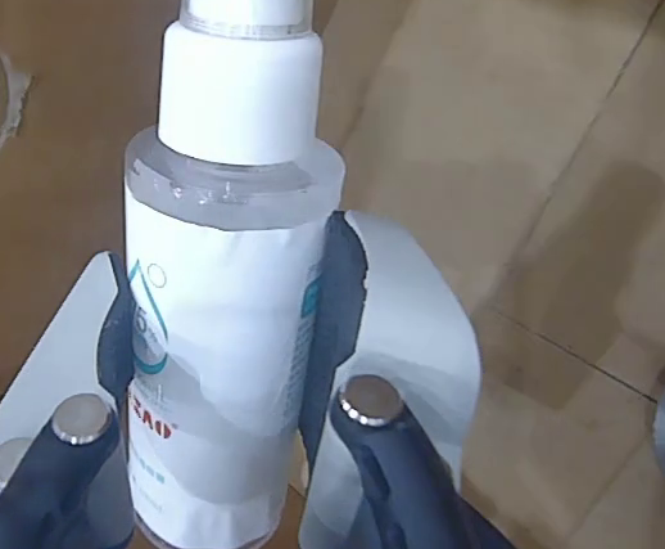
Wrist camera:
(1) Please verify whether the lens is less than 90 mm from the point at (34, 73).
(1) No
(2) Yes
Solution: (1) No
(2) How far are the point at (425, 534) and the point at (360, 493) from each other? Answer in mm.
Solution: 12 mm.
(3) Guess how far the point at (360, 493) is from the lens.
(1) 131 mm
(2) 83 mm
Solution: (2) 83 mm
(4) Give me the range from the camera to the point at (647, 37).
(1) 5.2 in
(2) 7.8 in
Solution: (2) 7.8 in
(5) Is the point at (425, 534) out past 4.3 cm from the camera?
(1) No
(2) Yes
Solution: (2) Yes
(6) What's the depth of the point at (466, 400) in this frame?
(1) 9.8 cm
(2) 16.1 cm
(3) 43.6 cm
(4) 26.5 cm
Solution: (1) 9.8 cm
